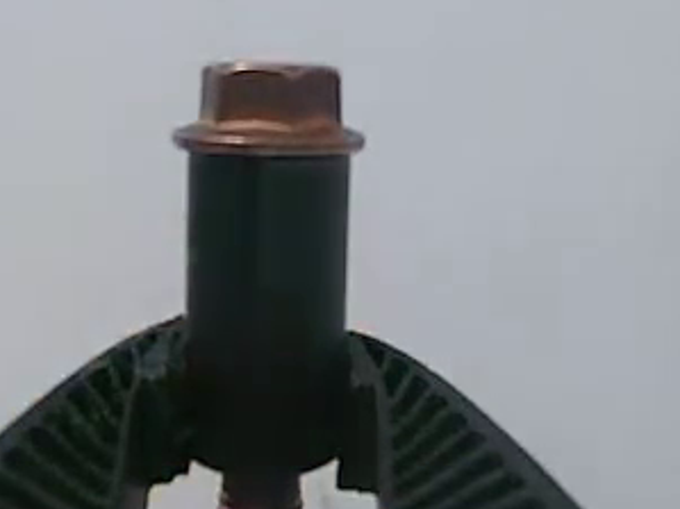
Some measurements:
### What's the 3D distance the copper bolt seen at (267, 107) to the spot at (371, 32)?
approx 30.3 centimeters

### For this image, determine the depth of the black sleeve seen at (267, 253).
Roughly 11.1 centimeters.

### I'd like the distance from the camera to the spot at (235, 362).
Roughly 11.4 centimeters.

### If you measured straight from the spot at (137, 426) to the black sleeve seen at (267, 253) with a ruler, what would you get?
I'd say 2.2 centimeters.

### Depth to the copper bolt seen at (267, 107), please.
It's roughly 11.1 centimeters from the lens.

